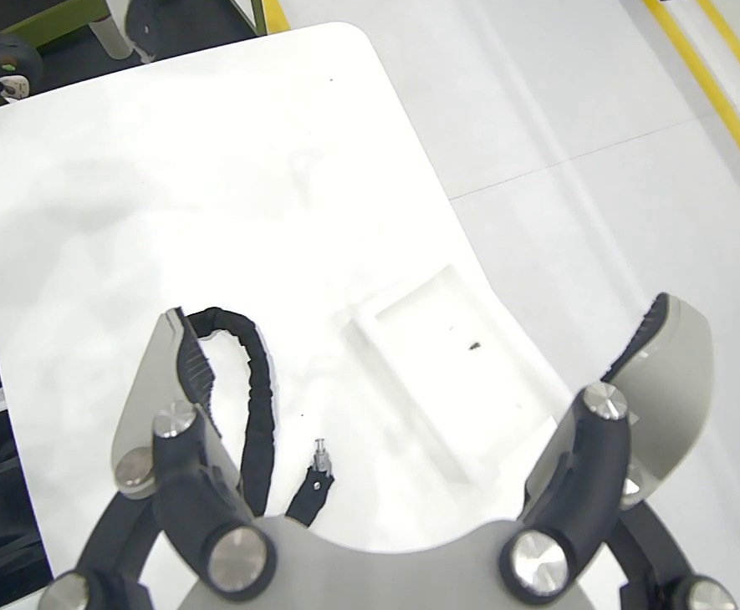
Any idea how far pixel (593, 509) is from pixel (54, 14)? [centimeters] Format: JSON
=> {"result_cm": 111.5}
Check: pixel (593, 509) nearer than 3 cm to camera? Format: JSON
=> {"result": false}
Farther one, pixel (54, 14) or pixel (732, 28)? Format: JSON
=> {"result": "pixel (732, 28)"}
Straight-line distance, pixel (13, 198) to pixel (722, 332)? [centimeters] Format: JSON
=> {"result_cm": 181.2}
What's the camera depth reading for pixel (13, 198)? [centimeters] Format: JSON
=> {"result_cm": 51.8}
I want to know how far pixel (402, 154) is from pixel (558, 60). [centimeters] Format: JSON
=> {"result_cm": 123.5}
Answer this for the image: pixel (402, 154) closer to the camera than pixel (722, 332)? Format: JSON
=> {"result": true}
